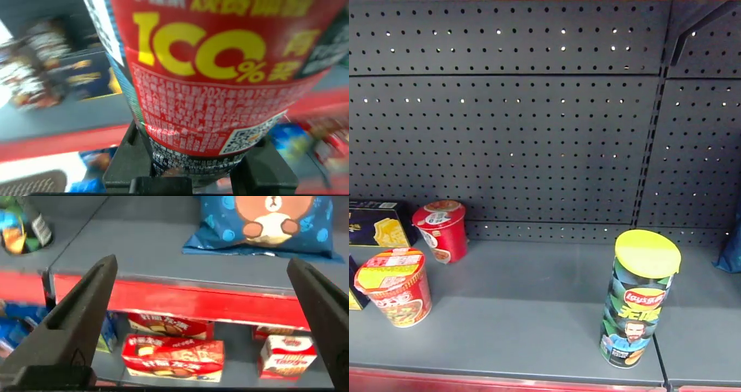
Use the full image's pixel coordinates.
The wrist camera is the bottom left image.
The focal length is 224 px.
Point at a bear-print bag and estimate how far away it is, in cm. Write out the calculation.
Pixel: (264, 203)
Edges: (200, 197), (332, 205)
Size in pixels = sqrt((332 - 200)**2 + (205 - 197)**2) = 132 px
Physical size ~ 15.5 cm
Depth = focal length * physical size / size in pixels = 224 * 15.5 / 132 = 26.3 cm
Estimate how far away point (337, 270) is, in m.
0.27
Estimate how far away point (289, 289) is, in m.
0.26
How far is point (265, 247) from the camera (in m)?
0.29
